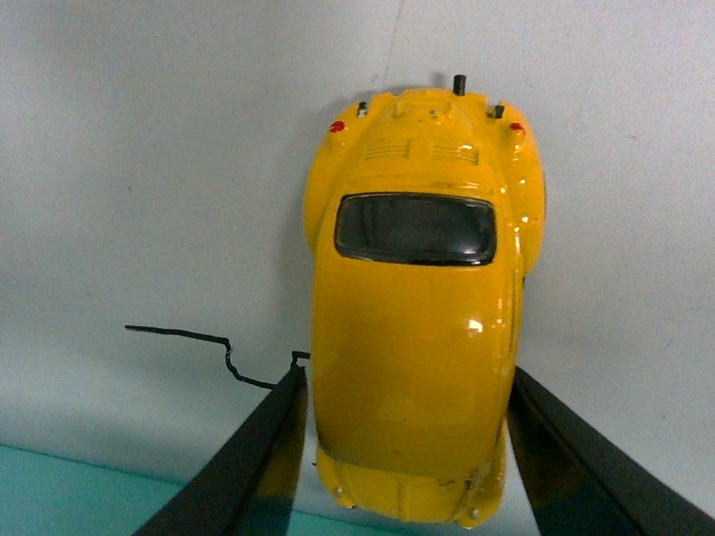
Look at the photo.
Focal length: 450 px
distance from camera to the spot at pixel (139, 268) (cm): 13
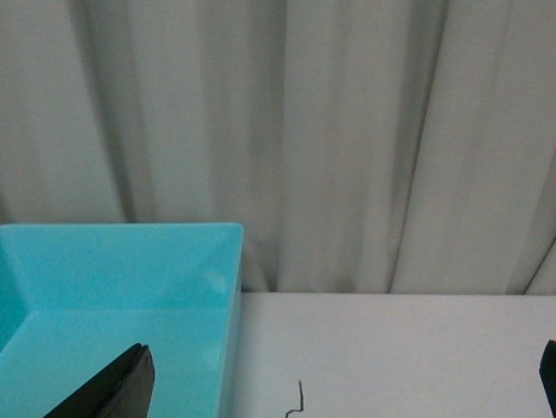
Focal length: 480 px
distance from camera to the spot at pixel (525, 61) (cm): 40
